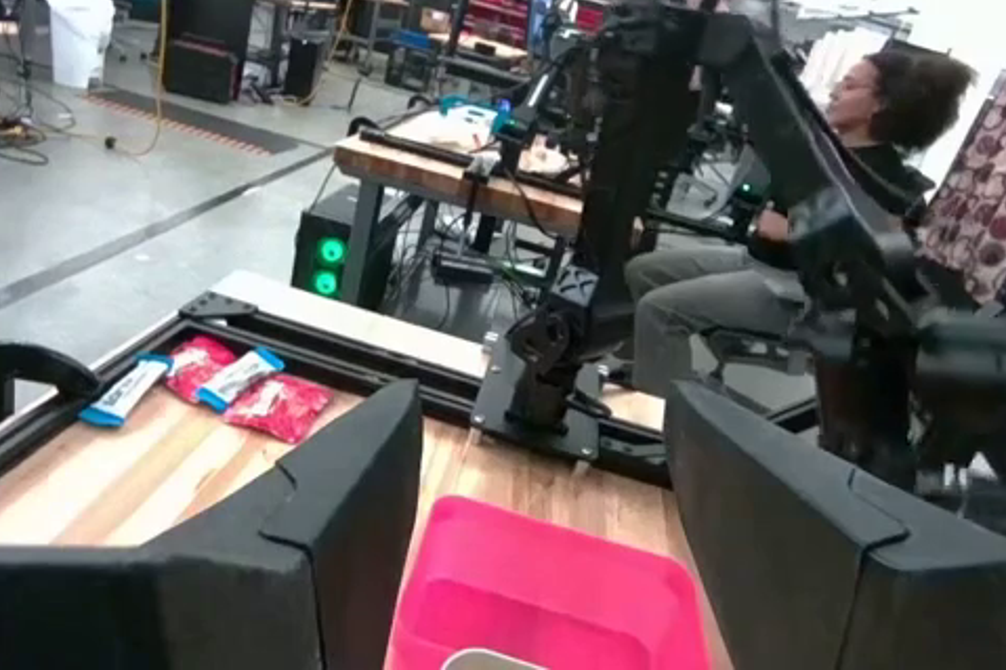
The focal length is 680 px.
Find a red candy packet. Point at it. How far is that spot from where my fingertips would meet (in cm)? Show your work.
Where the fingertips would meet: pixel (552, 416), depth ≈ 11.0 cm
Red candy packet: pixel (282, 404), depth ≈ 62.5 cm
Forward = object depth - fingertip depth = 62.5 - 11.0 = 51.5 cm
Right of the fingertips ≈ -20.0 cm
Down from the fingertips ≈ 7.9 cm
Total distance = sqrt(forward^2 + right^2 + down^2) = sqrt(51.5^2 + (-20.0)^2 + 7.9^2) = 55.8 cm
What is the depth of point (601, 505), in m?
0.612
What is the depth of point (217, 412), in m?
0.600
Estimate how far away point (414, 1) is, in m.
4.949
